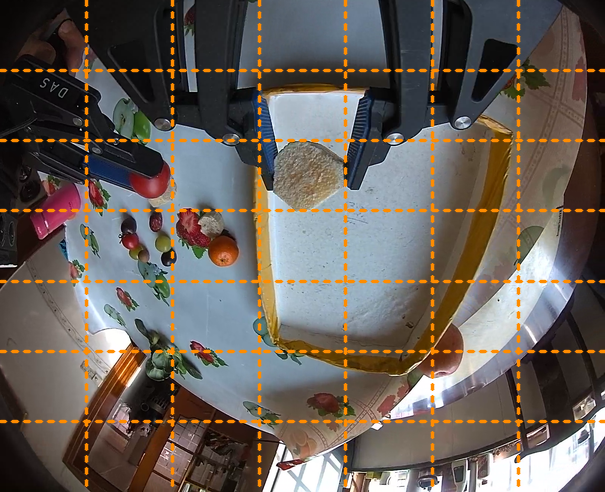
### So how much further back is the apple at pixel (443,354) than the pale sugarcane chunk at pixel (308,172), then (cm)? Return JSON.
{"answer_cm": 11.9}

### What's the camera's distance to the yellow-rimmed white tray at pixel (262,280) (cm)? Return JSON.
{"answer_cm": 23.9}

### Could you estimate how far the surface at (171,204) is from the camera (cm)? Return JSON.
{"answer_cm": 25.5}

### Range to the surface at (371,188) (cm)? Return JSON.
{"answer_cm": 19.2}

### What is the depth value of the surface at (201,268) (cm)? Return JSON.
{"answer_cm": 30.1}

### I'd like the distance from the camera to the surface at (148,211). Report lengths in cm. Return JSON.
{"answer_cm": 27.1}

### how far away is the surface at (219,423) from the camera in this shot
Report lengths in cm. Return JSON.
{"answer_cm": 144.8}

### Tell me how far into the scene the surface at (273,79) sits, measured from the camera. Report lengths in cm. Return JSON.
{"answer_cm": 15.9}

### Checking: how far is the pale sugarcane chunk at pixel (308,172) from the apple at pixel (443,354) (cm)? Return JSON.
{"answer_cm": 25.2}

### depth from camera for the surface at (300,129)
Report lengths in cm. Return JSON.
{"answer_cm": 17.8}

